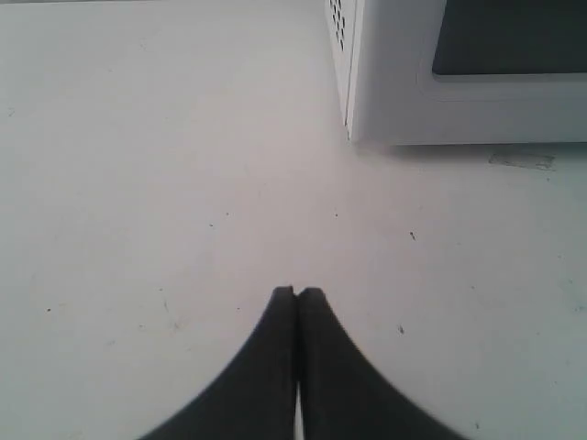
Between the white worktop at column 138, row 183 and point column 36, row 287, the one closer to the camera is point column 36, row 287.
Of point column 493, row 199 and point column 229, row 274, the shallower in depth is point column 229, row 274.
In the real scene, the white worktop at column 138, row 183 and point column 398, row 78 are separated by 0.210 m, point to point.
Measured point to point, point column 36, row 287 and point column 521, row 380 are 0.277 m apart.
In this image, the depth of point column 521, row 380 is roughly 0.233 m.
